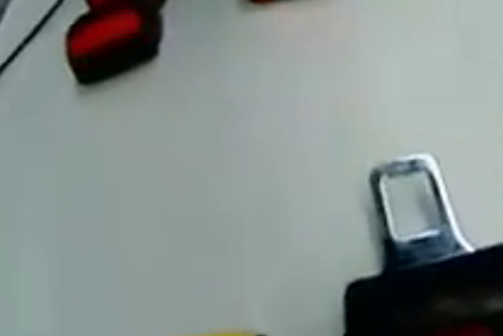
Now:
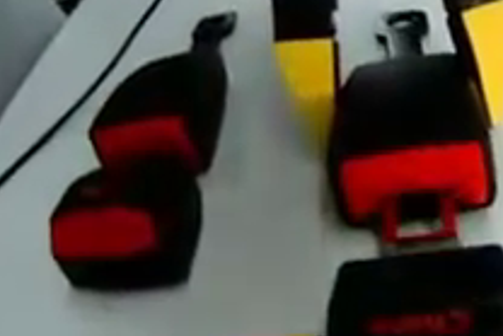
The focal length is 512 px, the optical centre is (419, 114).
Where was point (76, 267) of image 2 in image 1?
[84, 63]
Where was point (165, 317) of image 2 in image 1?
[143, 82]
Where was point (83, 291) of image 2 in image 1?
[88, 85]
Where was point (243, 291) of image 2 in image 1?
[192, 56]
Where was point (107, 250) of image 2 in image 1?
[109, 37]
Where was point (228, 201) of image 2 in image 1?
[180, 19]
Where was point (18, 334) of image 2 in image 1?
[38, 130]
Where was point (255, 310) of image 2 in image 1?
[200, 63]
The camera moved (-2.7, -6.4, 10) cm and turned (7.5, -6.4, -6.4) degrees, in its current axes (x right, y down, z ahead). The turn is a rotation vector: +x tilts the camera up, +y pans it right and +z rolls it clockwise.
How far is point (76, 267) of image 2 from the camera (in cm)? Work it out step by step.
In image 1: (84, 63)
Lens distortion: too large to triangulate
Estimated depth ≈ 13.6 cm
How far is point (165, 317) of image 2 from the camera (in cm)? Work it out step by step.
In image 1: (143, 82)
Lens distortion: too large to triangulate
Estimated depth ≈ 14.0 cm
